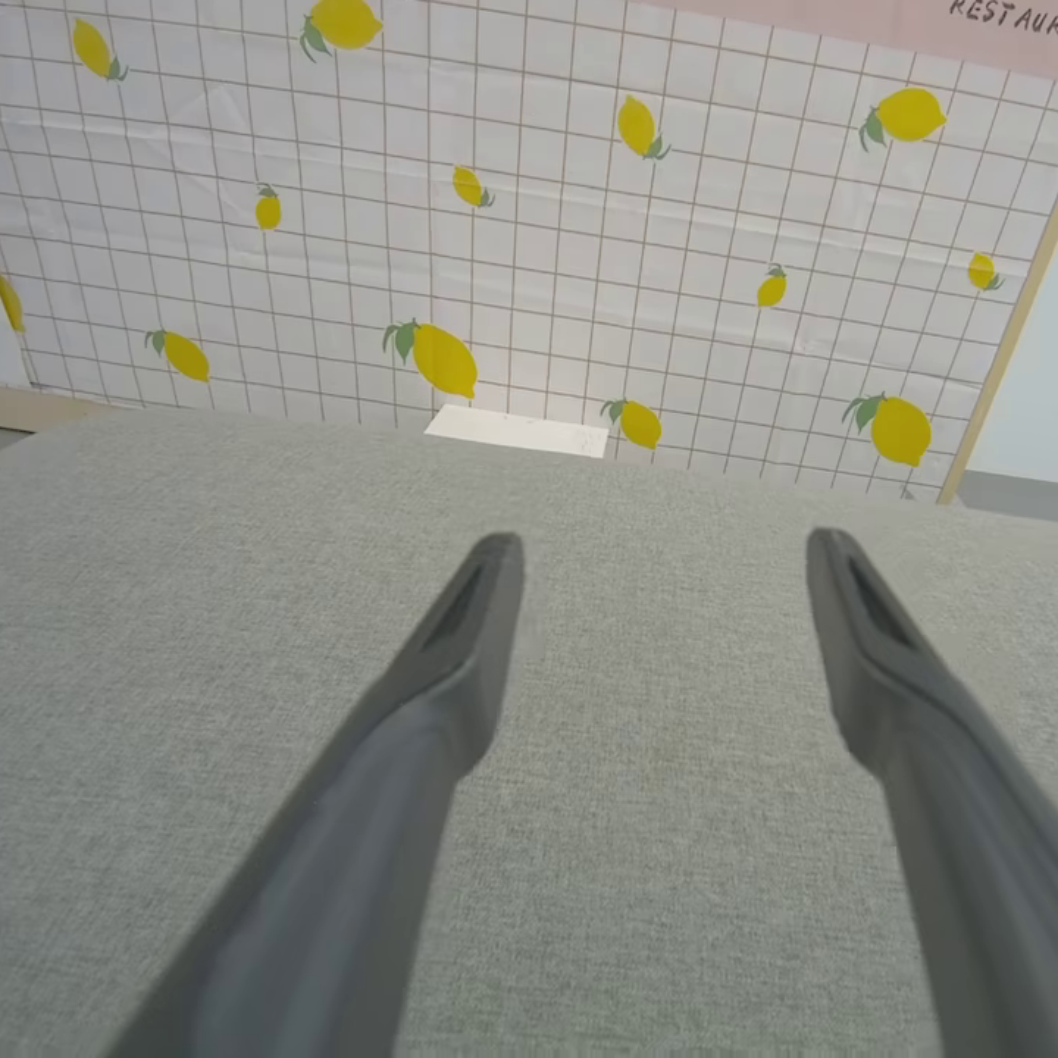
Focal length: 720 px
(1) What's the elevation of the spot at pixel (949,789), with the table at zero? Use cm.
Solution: Relative to the table, the height of the spot at pixel (949,789) is 14 cm.
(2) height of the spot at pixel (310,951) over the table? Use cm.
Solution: The spot at pixel (310,951) is 13 cm above the table.
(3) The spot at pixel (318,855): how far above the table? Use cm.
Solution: Relative to the table, the height of the spot at pixel (318,855) is 13 cm.
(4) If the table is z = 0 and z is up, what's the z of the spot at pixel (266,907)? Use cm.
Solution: Relative to the table, the height of the spot at pixel (266,907) is 13 cm.
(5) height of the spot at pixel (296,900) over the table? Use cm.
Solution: Measured up from the table, the spot at pixel (296,900) is at 13 cm.
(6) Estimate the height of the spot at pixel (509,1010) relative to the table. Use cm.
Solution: The spot at pixel (509,1010) is 0 cm above the table.
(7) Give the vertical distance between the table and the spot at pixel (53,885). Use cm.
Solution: Measured up from the table, the spot at pixel (53,885) is at 0 cm.
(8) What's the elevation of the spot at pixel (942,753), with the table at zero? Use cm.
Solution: Relative to the table, the height of the spot at pixel (942,753) is 14 cm.
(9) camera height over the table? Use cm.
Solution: The lens's height over the table is 19 cm.
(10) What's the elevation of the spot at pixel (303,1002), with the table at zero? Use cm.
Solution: The spot at pixel (303,1002) is 13 cm above the table.
